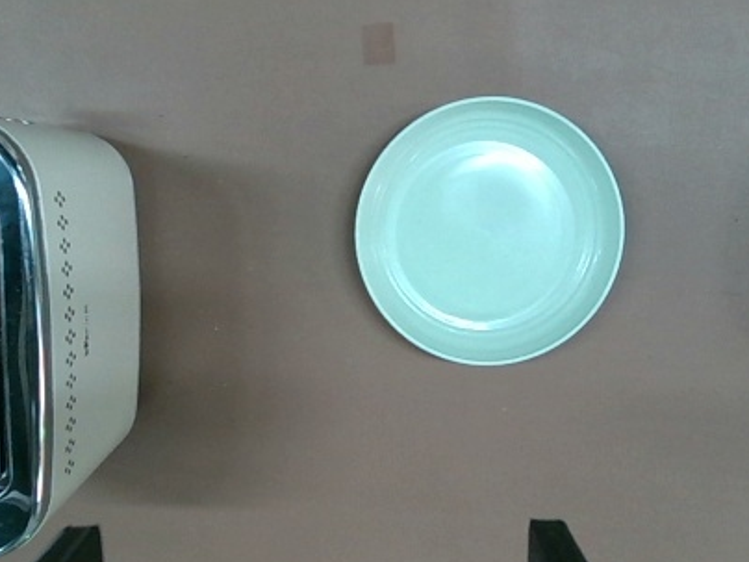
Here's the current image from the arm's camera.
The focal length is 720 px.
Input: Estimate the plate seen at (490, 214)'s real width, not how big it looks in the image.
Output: 200 millimeters.
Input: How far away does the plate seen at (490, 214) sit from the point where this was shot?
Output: 547 millimeters.
